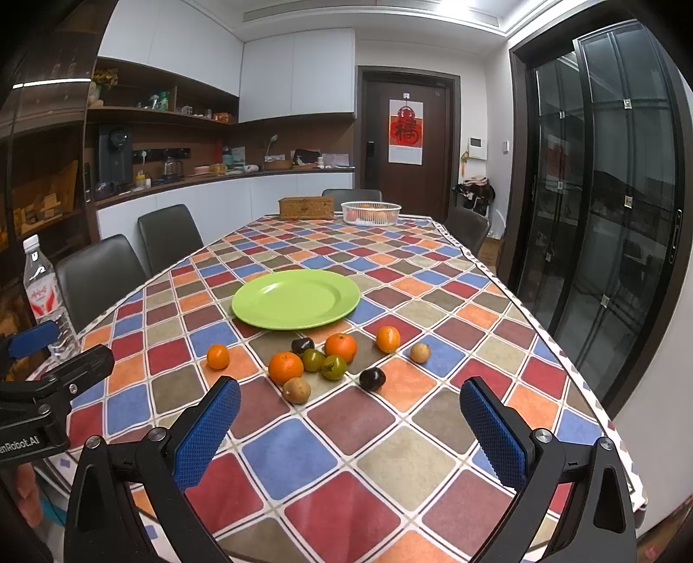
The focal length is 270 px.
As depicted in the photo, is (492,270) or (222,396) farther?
(492,270)

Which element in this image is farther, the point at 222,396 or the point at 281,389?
the point at 281,389

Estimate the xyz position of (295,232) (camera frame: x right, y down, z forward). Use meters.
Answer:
(-0.203, -0.241, 0.943)

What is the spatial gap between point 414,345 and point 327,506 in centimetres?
21.8

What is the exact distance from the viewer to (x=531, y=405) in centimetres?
24.6

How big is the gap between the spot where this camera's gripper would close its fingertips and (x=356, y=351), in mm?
195

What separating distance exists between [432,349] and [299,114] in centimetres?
221.7

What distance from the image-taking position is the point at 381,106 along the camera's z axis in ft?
6.937

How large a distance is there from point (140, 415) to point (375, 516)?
0.886ft

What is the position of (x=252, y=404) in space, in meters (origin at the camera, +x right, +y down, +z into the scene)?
(-0.106, 0.114, 0.258)

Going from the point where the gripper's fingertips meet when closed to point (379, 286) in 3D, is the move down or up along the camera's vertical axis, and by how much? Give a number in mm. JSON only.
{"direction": "up", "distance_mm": 61}

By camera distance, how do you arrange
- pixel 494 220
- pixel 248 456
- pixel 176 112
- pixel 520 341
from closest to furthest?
pixel 248 456 < pixel 520 341 < pixel 176 112 < pixel 494 220

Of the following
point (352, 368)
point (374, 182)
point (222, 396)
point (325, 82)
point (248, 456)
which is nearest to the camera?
point (222, 396)

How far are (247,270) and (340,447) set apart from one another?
1.655 feet

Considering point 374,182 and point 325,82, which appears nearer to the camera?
point 325,82

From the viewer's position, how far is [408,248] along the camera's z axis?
776 mm

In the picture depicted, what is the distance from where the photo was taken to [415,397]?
10.80 inches

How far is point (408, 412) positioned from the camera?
0.840ft

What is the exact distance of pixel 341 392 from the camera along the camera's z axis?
0.283 meters

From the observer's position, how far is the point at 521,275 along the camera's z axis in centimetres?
184.1

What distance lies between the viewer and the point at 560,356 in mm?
315

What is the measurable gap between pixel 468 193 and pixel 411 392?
2238mm

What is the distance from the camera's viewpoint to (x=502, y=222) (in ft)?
6.178

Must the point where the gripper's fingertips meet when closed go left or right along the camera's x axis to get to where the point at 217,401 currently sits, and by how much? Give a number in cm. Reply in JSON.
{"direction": "left", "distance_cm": 5.1}

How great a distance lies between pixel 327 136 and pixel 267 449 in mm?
2519

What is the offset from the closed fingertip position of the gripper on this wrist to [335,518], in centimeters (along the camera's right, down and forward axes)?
(-1.3, 13.2, 2.4)

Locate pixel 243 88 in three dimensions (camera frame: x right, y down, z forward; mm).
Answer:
(-950, -1859, 1669)
